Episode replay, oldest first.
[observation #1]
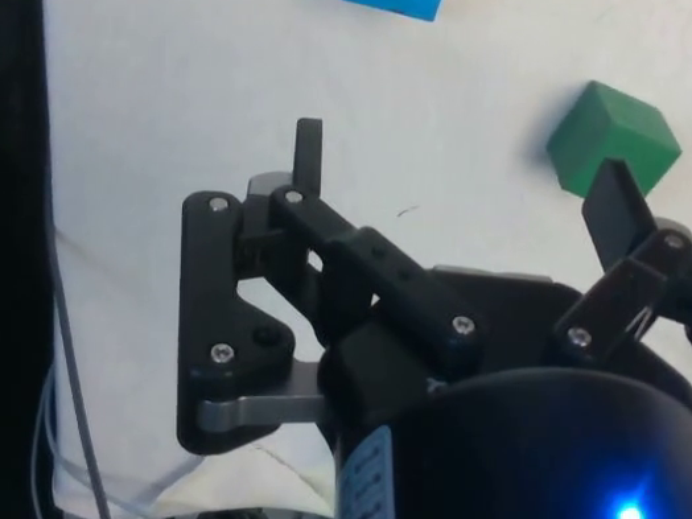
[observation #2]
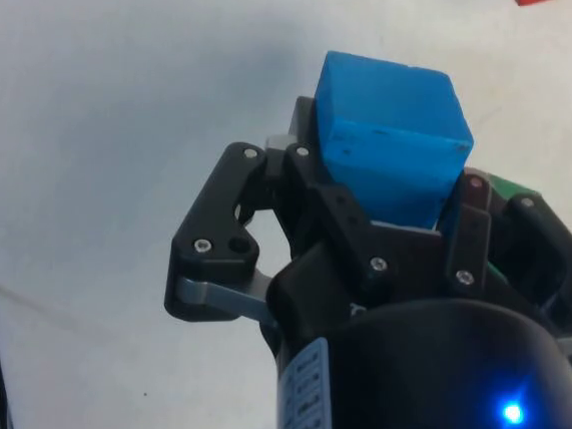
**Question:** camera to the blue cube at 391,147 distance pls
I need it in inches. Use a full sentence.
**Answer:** Looking through the camera, the blue cube at 391,147 is about 7.0 inches away.

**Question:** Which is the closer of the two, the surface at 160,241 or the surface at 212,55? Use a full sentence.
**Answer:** Measured from the camera, the closer of the surface at 160,241 and the surface at 212,55 is the surface at 212,55.

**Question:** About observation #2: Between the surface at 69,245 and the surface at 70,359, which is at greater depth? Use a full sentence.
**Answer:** Of the surface at 69,245 and the surface at 70,359, the more distant from the viewpoint is the surface at 70,359.

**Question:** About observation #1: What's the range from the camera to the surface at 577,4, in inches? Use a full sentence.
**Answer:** The depth of the surface at 577,4 is 17.8 inches.

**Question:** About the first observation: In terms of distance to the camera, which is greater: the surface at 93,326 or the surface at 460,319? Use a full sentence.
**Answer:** Given the surface at 93,326 and the surface at 460,319, the farther one from the lens is the surface at 93,326.

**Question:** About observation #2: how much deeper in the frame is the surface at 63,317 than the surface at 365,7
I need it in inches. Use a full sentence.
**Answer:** Behind the surface at 365,7, at a greater camera distance, sits the surface at 63,317, by 6.7 inches.

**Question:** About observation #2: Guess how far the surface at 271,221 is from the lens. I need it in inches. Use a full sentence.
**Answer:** Seen from the camera, the surface at 271,221 lies at a depth of 16.4 inches.

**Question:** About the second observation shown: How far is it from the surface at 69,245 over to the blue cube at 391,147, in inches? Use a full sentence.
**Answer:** The 3D distance between the surface at 69,245 and the blue cube at 391,147 comes to 12.5 inches.

